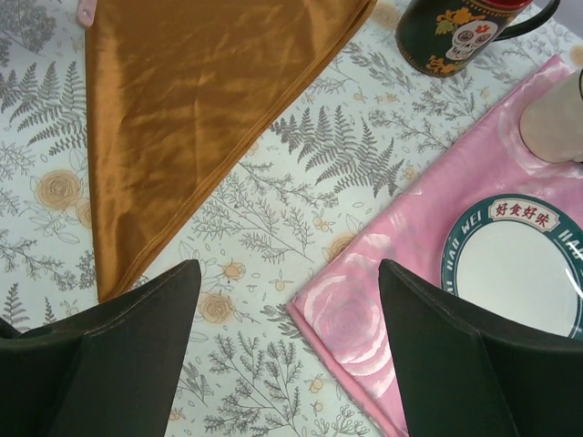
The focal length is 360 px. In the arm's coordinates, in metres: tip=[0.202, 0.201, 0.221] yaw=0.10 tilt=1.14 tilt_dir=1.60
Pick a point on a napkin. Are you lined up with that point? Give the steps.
Napkin: at (337, 311)
Spot straight below the gripper: (258, 297)
Offset right in the picture ≈ 0.074 m
Offset up in the picture ≈ -0.013 m
Picture right, in the arm's axes = (cos(yaw), sin(yaw)) = (cos(0.10), sin(0.10)) = (0.995, 0.100)
Picture up, in the arm's axes = (-sin(yaw), cos(yaw)) = (-0.100, 0.995)
Move = offset right × picture right + offset up × picture up = 0.074 × (0.995, 0.100) + (-0.013) × (-0.100, 0.995) = (0.075, -0.006) m
Goal = tip + move = (0.202, 0.201) + (0.075, -0.006) = (0.277, 0.195) m
Length of the move = √(0.075² + (-0.006)²) = 0.075 m
Lined up (within 0.02 m)? 0.075 ≥ 0.02, so no
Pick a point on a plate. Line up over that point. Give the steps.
Plate: at (513, 259)
Spot straight below the gripper: (258, 297)
Offset right in the picture ≈ 0.279 m
Offset up in the picture ≈ 0.044 m
Picture right, in the arm's axes = (cos(yaw), sin(yaw)) = (cos(0.10), sin(0.10)) = (0.995, 0.100)
Picture up, in the arm's axes = (-sin(yaw), cos(yaw)) = (-0.100, 0.995)
Move = offset right × picture right + offset up × picture up = 0.279 × (0.995, 0.100) + 0.044 × (-0.100, 0.995) = (0.273, 0.072) m
Goal = tip + move = (0.202, 0.201) + (0.273, 0.072) = (0.475, 0.273) m
Length of the move = √(0.273² + 0.072²) = 0.282 m
Lined up before the move (within 0.02 m)? 0.282 ≥ 0.02, so no
